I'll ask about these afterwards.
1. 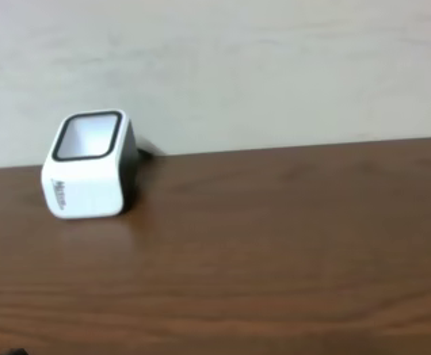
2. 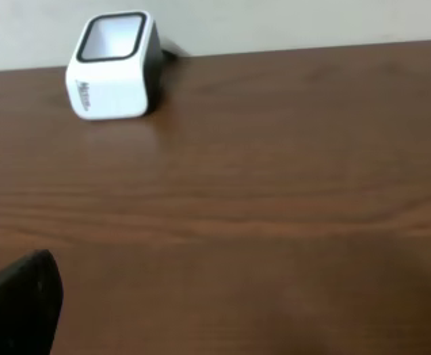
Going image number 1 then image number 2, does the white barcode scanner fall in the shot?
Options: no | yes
no
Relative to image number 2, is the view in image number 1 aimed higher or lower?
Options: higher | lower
higher
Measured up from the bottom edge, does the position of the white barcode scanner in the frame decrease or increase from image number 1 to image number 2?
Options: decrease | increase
increase
